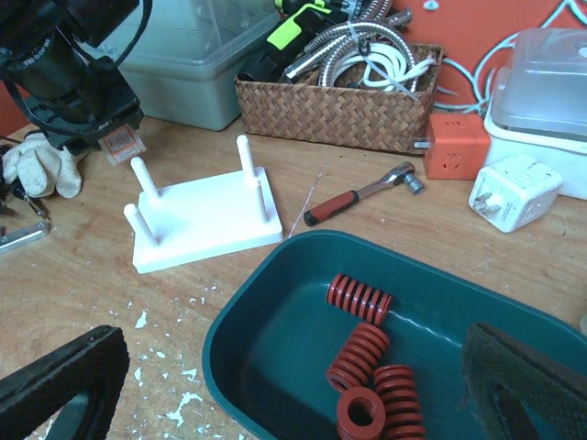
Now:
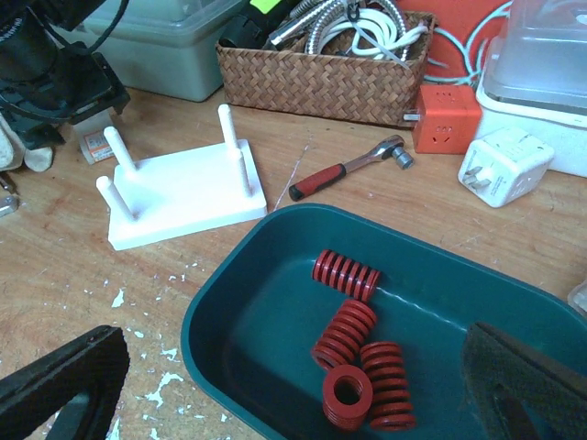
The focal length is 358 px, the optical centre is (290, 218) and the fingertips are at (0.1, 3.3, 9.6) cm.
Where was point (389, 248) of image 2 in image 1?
[400, 273]
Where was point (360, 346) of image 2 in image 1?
[374, 369]
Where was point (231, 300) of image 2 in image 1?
[249, 322]
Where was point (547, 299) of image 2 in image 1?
[554, 323]
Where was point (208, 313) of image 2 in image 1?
[228, 334]
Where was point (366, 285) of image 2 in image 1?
[379, 309]
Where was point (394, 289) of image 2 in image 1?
[407, 313]
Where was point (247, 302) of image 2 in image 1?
[264, 325]
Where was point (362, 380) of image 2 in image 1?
[375, 402]
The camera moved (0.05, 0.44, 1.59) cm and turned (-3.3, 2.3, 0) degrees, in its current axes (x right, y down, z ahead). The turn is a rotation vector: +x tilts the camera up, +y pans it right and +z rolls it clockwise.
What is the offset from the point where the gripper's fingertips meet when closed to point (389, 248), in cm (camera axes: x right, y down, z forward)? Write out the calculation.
Same point in image 1: (400, 273)
Lens distortion: small
With the camera's turn undone = (400, 273) rotated by (3.3, -2.3, 0) degrees = (384, 252)
Disparity in x = 384 - 389 = -5 px, too small to triangulate
Depth by eye ≈ 27.7 cm
Right of the camera = (x - centre x) × depth / focal length = (389 - 290) × 27.7 / 358 = 7.7 cm
Down from the camera = (y - centre y) × depth / focal length = (248 - 218) × 27.7 / 358 = 2.3 cm
From the fingertips = (right, down, depth) - fingertips = (7.7, 2.3, 27.7) - (0.1, 3.3, 9.6) = (7.6, -1.0, 18.1) cm
Between the fingers? no
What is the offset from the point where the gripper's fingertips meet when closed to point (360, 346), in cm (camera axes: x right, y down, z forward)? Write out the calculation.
Same point in image 1: (374, 369)
Lens distortion: small
With the camera's turn undone = (374, 369) rotated by (3.3, -2.3, 0) degrees = (357, 344)
Disparity in x = 357 - 360 = -3 px, too small to triangulate
Depth by eye ≈ 25.8 cm
Right of the camera ≈ 5.1 cm
Down from the camera ≈ 9.4 cm
From the fingertips = (right, down, depth) - fingertips = (5.1, 9.4, 25.8) - (0.1, 3.3, 9.6) = (5.0, 6.1, 16.2) cm
Between the fingers? no
